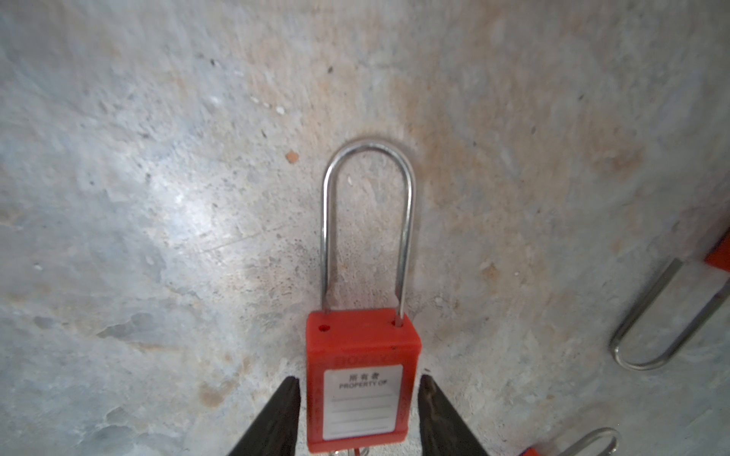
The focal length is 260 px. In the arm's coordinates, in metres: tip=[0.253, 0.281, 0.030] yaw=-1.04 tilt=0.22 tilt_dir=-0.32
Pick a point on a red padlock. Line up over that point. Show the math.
Red padlock: pixel (361, 394)
Where the gripper would land: (348, 392)
Offset right in the image ≈ 0.004 m
Offset up in the image ≈ 0.005 m
Image right, in the arm's axes = (cos(yaw), sin(yaw)) = (cos(-1.04), sin(-1.04)) = (0.506, -0.862)
Image up, in the arm's axes = (-sin(yaw), cos(yaw)) = (0.862, 0.506)
Move = offset right · image right + offset up · image up = 0.004 · (0.506, -0.862) + 0.005 · (0.862, 0.506) = (0.006, -0.001) m
New position = tip + move = (0.253, 0.281) + (0.006, -0.001) = (0.259, 0.280) m
Distance to move = √(0.006² + (-0.001)²) = 0.006 m
Lined up before moving (within 0.02 m)? 0.006 < 0.02, so yes
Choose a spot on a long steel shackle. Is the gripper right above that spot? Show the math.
Long steel shackle: pixel (368, 144)
Where the gripper would land: (348, 392)
Offset right in the image ≈ 0.008 m
Offset up in the image ≈ 0.081 m
Image right, in the arm's axes = (cos(yaw), sin(yaw)) = (cos(-1.04), sin(-1.04)) = (0.506, -0.862)
Image up, in the arm's axes = (-sin(yaw), cos(yaw)) = (0.862, 0.506)
Move = offset right · image right + offset up · image up = 0.008 · (0.506, -0.862) + 0.081 · (0.862, 0.506) = (0.074, 0.034) m
New position = tip + move = (0.253, 0.281) + (0.074, 0.034) = (0.327, 0.315) m
Distance to move = √(0.074² + 0.034²) = 0.081 m
Lined up (within 0.02 m)? 0.081 ≥ 0.02, so no
